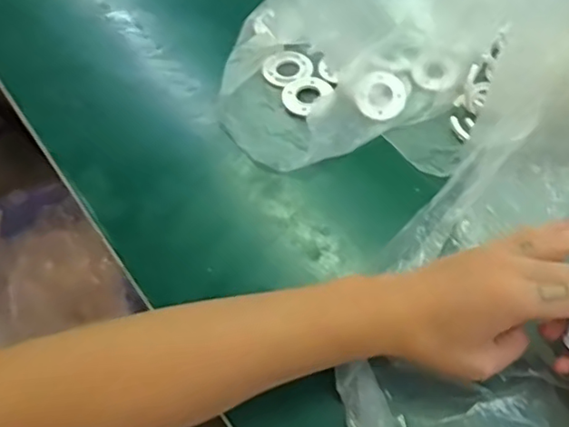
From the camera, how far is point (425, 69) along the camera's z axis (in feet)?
1.66

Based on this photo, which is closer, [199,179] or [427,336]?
[427,336]

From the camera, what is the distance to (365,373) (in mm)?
366

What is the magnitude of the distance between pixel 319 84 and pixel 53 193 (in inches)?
34.71

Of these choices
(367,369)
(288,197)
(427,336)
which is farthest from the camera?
(288,197)

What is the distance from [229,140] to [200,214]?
0.07m

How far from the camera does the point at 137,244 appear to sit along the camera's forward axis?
45.7cm

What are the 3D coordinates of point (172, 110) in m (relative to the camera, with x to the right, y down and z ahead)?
(-0.090, -0.090, 0.525)

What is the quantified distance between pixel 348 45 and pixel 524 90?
0.482 ft

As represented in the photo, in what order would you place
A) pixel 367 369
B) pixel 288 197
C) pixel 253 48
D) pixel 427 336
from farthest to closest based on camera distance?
pixel 253 48
pixel 288 197
pixel 367 369
pixel 427 336

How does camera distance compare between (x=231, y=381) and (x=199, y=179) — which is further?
(x=199, y=179)

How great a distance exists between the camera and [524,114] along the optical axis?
1.380ft

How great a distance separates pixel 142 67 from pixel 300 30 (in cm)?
14.9

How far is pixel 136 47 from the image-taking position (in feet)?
1.90

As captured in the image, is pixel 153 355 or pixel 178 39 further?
pixel 178 39

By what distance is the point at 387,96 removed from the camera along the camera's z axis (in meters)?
0.50

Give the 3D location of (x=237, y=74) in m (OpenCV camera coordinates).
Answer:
(-0.037, -0.125, 0.528)

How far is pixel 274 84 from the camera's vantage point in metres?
0.53

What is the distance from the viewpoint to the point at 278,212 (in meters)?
0.46

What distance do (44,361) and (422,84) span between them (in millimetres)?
352

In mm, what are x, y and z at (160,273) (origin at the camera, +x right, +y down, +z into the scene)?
(-84, 42, 445)

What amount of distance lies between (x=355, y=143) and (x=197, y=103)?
148 millimetres

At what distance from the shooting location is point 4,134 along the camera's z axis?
1600mm
